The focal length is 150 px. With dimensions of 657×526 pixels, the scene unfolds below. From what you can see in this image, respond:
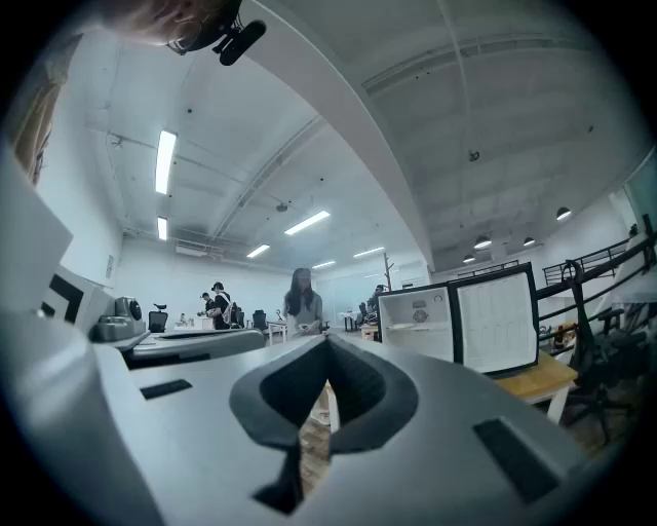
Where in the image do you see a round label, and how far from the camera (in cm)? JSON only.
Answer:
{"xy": [417, 313], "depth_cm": 85.5}

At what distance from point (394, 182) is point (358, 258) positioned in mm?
5032

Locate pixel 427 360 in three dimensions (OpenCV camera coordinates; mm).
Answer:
(50, 51, 63)

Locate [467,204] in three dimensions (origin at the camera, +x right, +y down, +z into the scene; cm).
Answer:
(403.1, -161.3, 349.9)

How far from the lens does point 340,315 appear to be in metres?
5.872

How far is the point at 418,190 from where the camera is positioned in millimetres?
3226

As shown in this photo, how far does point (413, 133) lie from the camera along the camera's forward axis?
1.888 m

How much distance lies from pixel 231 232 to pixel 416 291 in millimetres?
5154

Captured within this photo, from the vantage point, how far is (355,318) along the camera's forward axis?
5.484m

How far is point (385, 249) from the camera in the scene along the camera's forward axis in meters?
5.718

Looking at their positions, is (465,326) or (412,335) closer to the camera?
(465,326)

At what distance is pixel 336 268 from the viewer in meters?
6.525

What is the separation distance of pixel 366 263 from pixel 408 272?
5.214 ft

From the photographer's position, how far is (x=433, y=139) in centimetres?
194.2

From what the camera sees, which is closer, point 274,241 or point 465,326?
point 465,326

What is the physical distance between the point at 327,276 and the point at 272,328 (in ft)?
10.559

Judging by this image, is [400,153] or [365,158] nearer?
[365,158]

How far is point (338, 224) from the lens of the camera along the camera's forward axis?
4.782 m
